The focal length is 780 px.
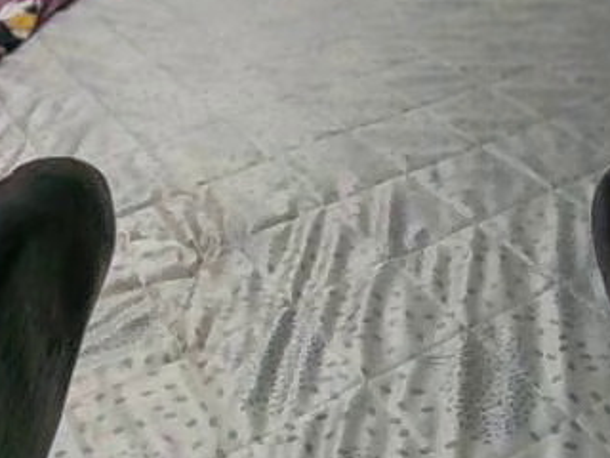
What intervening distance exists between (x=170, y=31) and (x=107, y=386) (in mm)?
591

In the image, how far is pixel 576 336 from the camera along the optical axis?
1.911 ft

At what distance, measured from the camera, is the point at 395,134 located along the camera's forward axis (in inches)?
31.48

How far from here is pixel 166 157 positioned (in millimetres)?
789

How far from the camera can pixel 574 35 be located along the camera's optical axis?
957mm

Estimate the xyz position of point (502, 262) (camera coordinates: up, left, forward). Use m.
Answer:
(-0.027, -0.163, 0.647)

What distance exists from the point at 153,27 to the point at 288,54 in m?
0.21

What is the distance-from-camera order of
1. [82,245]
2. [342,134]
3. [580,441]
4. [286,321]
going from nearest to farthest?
[82,245] < [580,441] < [286,321] < [342,134]

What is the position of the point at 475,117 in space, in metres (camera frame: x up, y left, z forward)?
(0.119, -0.181, 0.820)

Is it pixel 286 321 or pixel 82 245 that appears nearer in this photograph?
pixel 82 245

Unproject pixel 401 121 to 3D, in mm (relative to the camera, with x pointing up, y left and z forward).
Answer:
(115, -102, 819)

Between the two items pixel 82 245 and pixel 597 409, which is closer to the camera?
pixel 82 245

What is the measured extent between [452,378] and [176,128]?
1.386 ft

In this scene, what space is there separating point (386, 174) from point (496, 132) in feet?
0.45

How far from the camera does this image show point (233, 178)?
29.65 inches

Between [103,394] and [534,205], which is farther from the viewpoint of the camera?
[534,205]

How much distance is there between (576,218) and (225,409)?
35.0 cm

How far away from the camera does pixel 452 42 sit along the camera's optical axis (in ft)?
3.14

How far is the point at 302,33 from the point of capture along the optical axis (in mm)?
997

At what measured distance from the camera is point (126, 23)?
3.432ft

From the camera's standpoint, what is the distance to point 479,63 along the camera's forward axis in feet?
2.99

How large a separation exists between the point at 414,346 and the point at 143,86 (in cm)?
49.3

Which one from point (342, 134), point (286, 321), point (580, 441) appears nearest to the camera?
point (580, 441)
